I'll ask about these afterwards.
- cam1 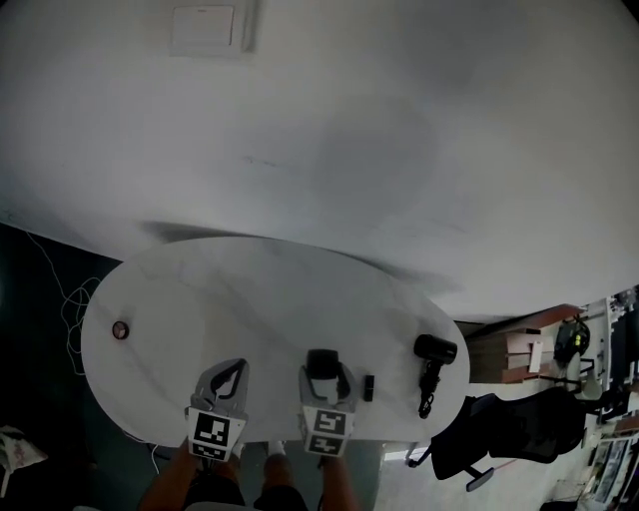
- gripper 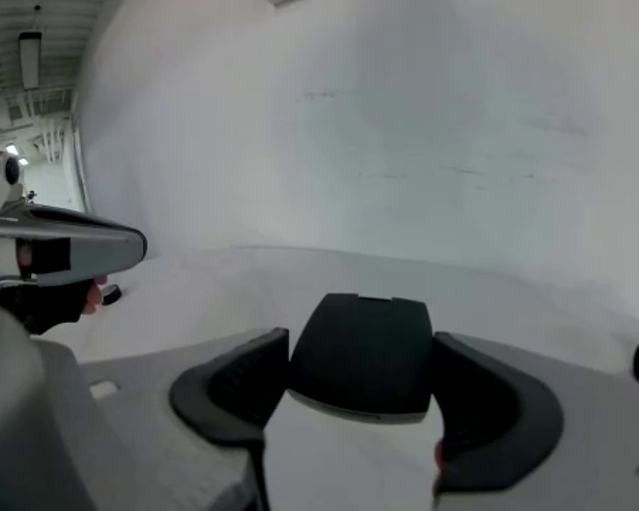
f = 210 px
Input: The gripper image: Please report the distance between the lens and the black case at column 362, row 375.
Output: 0.10m
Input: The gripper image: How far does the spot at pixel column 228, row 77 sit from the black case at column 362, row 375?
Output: 0.62m
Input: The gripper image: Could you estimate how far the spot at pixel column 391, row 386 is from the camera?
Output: 0.10m
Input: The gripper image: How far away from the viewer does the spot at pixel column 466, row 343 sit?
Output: 0.09m
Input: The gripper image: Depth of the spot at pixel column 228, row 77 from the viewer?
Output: 0.40m
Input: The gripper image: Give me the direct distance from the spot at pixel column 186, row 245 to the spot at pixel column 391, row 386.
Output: 0.91m
